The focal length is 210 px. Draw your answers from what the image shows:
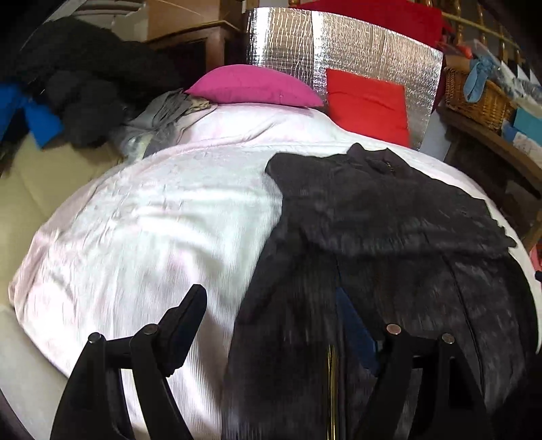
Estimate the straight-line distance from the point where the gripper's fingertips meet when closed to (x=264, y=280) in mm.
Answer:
64

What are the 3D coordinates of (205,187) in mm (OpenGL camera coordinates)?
(-110, 78, -343)

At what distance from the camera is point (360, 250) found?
20.3 centimetres

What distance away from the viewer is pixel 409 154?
60.1 cm

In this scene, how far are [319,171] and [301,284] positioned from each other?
0.18 metres

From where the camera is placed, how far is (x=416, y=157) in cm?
58.3

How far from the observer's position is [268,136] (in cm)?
54.2

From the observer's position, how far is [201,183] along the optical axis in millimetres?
354

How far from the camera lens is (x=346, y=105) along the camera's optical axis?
71.2cm

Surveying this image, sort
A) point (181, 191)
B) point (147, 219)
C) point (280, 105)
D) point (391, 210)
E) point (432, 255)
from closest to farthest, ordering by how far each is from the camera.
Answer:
1. point (432, 255)
2. point (391, 210)
3. point (147, 219)
4. point (181, 191)
5. point (280, 105)

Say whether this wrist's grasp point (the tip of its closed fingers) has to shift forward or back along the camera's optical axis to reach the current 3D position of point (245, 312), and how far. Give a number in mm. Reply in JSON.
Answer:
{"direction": "forward", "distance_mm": 41}

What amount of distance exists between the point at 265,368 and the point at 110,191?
455 mm

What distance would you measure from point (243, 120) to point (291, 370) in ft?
1.97

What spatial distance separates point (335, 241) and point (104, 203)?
43.3 centimetres

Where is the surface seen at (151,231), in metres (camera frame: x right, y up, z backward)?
(-0.171, 0.001, -0.267)

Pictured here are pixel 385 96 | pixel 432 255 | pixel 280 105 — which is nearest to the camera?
pixel 432 255

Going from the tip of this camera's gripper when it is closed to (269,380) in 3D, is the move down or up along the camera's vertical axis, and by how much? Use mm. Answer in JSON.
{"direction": "down", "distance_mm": 80}

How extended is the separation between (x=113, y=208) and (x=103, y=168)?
0.610 ft

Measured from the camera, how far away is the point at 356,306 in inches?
3.40

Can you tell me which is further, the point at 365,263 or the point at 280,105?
the point at 280,105

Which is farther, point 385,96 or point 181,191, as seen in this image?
point 385,96

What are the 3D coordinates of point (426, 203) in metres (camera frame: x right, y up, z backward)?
(0.244, 0.045, -0.254)

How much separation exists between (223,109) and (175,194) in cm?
37.9

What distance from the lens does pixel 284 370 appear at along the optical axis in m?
0.14

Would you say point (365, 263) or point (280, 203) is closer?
point (365, 263)

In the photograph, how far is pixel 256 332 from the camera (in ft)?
0.53

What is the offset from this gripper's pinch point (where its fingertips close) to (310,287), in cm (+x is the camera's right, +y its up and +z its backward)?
(3.9, -1.8, -6.2)
